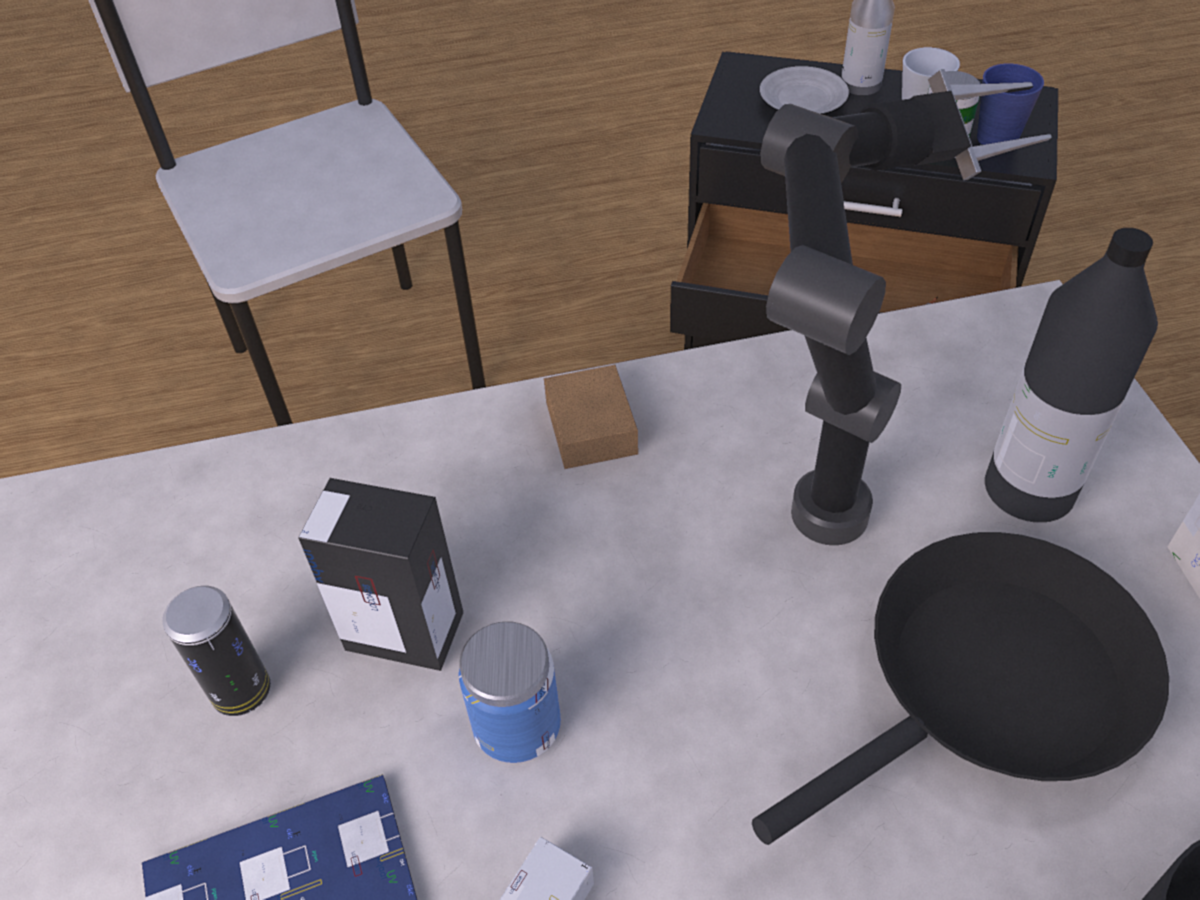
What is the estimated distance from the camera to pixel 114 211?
2.669 meters

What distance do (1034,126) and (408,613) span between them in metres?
1.334

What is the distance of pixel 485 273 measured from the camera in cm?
246.9

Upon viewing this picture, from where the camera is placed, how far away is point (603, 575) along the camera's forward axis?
105.1 centimetres

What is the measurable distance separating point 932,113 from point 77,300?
207.4 cm

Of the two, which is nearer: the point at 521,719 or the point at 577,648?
the point at 521,719

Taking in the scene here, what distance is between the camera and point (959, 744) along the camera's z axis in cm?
92.3

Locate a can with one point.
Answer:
(217, 650)

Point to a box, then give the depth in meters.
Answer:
(384,572), 0.882 meters

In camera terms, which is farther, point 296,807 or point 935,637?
point 935,637

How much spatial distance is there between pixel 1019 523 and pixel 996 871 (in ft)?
1.142

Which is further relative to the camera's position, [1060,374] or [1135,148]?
[1135,148]

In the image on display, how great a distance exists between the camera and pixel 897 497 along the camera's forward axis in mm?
1099

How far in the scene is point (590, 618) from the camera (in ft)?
3.349

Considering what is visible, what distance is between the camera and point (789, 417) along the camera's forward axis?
1173 millimetres

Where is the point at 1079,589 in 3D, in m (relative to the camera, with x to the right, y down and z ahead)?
(0.432, 0.126, 0.995)

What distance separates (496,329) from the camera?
7.707 ft

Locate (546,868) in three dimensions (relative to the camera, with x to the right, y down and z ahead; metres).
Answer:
(-0.040, 0.316, 0.835)

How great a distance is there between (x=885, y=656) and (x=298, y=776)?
0.508 meters
